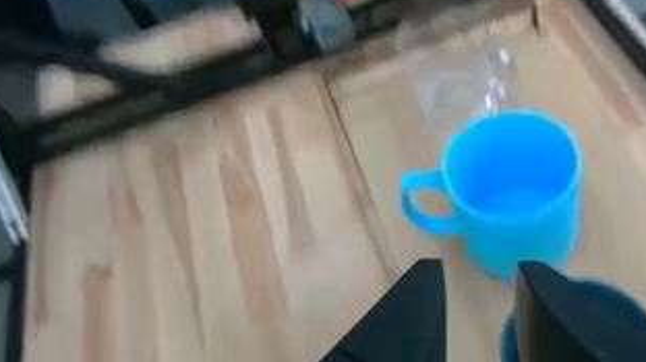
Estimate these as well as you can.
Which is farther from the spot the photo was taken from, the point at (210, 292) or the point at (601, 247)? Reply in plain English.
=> The point at (210, 292) lies farther out.
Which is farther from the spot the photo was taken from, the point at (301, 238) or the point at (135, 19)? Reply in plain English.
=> The point at (135, 19) lies farther out.
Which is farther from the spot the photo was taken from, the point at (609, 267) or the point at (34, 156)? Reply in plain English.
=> The point at (34, 156) lies farther out.
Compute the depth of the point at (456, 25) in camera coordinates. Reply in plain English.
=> 33.5 inches.
